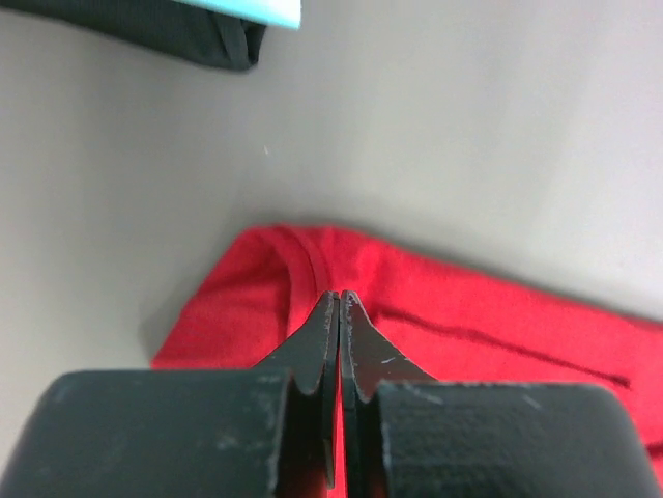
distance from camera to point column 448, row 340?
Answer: 19.1 cm
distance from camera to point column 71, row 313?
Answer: 15.4 cm
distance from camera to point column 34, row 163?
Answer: 13.4 cm
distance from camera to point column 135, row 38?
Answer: 12.0 cm
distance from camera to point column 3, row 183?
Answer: 13.3 cm
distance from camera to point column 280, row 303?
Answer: 16.1 cm
